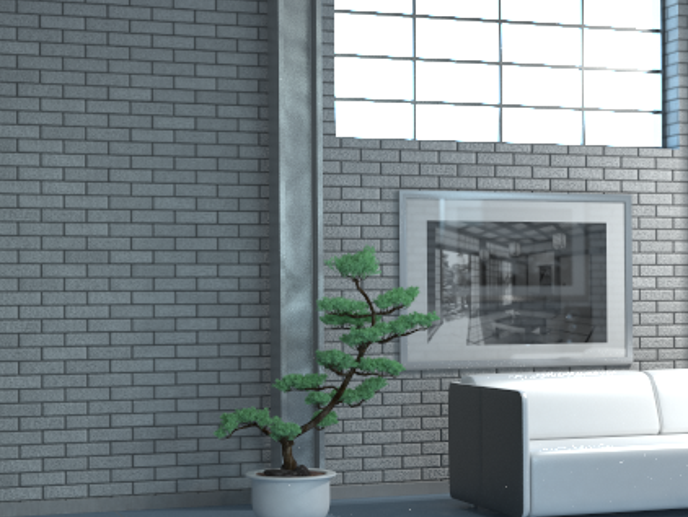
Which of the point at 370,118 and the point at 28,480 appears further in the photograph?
the point at 370,118

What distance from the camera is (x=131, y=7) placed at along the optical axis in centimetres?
769

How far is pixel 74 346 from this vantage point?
7.53 metres

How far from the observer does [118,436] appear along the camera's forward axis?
759cm

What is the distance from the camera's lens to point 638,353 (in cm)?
865

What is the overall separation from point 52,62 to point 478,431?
291 centimetres

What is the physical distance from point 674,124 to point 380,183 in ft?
6.48

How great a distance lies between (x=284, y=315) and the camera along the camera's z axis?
7605mm

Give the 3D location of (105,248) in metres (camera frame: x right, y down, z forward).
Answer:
(-1.26, -0.05, 7.60)

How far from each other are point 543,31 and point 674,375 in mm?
2249

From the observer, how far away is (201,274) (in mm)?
7771

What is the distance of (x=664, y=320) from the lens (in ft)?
28.6

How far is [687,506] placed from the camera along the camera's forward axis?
23.5 feet

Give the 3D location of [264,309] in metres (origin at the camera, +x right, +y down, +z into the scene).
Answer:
(-0.43, 0.28, 7.88)

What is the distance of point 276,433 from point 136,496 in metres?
1.24

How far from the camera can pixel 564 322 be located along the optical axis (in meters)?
8.47

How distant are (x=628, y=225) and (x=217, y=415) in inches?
107

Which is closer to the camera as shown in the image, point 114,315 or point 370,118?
point 114,315

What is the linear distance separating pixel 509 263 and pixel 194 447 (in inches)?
83.2

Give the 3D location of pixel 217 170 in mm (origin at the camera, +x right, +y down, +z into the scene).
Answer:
(-683, -474, 7819)

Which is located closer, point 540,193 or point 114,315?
point 114,315
